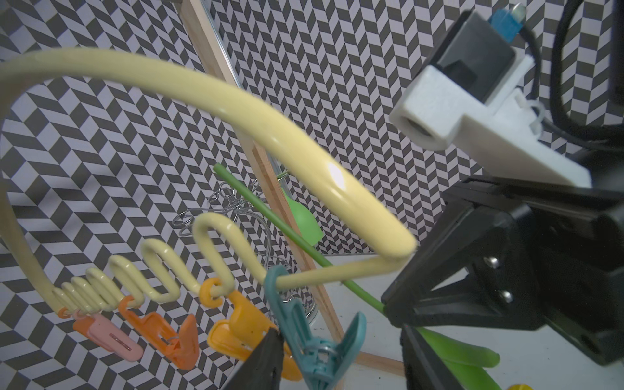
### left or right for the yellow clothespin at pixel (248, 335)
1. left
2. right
1. left

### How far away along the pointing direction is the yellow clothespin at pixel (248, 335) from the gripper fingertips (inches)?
0.3 in

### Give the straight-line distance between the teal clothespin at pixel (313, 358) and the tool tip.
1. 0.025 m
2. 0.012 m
2. 0.012 m

